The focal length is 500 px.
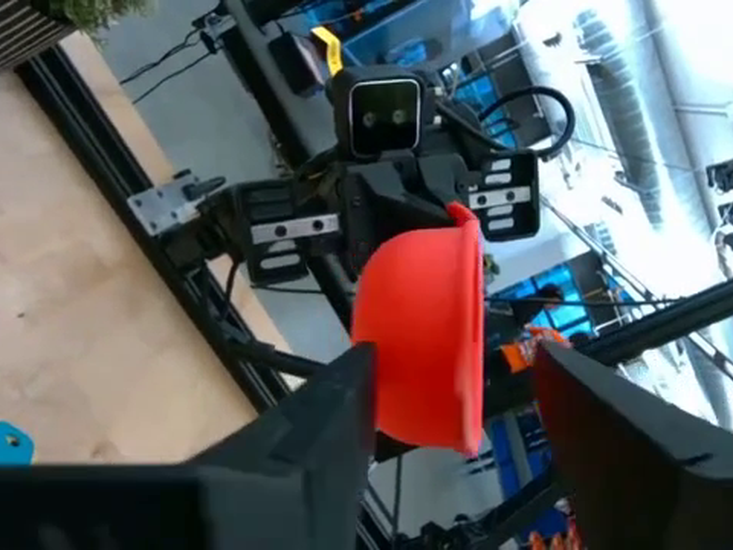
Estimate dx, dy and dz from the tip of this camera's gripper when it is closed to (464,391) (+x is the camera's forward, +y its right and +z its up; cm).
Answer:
(-0.2, 0.2, -0.5)

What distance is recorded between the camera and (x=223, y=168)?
2797 mm

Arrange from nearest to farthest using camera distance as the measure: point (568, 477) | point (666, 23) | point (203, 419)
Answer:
point (568, 477), point (203, 419), point (666, 23)

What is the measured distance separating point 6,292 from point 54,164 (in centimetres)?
17.9

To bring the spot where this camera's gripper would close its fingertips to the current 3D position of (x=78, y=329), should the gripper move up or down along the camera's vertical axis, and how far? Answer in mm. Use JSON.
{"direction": "down", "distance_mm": 31}

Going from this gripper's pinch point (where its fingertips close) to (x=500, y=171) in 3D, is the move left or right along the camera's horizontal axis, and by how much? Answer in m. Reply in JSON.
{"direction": "right", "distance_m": 0.065}

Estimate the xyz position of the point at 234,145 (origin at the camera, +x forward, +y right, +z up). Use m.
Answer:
(3.054, -0.787, 0.776)

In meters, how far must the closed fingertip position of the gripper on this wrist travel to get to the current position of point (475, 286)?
0.019

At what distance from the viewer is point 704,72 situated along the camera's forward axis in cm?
320.1

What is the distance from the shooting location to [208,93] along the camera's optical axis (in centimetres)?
304.2

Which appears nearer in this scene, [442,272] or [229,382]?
[442,272]

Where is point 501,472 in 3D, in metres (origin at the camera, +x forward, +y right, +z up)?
(4.150, 1.168, -1.706)

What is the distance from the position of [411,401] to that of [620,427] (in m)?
0.050

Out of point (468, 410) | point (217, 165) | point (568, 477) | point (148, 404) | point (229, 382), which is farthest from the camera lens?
point (217, 165)

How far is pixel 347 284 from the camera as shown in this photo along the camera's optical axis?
41.45 inches

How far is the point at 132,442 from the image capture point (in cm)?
47.6

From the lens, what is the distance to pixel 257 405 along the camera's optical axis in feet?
2.233

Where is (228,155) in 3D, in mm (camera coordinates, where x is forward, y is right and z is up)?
(2935, -791, 692)

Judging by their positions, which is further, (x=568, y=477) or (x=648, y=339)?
(x=648, y=339)

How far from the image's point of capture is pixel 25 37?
0.460 m

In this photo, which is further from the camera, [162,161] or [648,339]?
[162,161]

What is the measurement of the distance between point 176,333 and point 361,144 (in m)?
0.410

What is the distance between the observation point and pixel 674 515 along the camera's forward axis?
0.180 feet

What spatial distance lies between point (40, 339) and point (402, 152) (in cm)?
35.5

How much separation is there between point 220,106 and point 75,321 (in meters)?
2.926

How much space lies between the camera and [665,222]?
3.884m

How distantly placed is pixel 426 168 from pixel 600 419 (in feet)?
0.696
